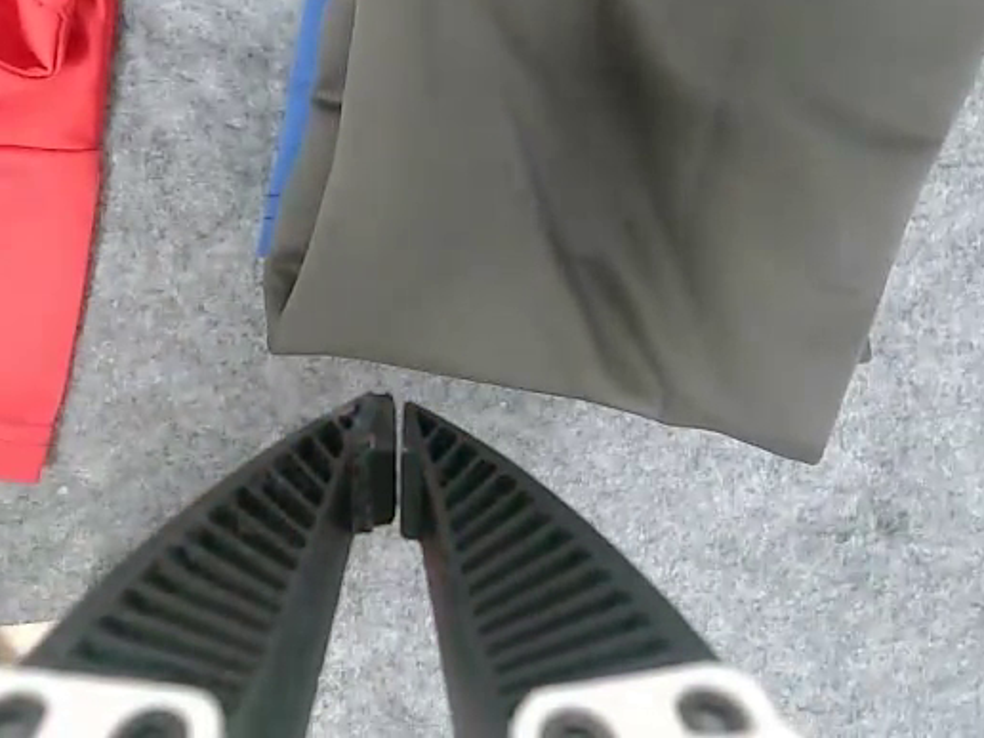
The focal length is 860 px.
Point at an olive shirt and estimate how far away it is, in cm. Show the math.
Pixel: (647, 109)
Opposite edges: (323, 23), (938, 149)
Apparent size = √((938 - 323)² + (149 - 23)²) = 628 px
Real size ≈ 14.4 cm
Depth = focal length · real size / apparent size = 860 · 14.4 / 628 = 19.7 cm
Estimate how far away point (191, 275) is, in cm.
25.7
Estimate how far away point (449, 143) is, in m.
0.20
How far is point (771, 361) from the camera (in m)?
0.20
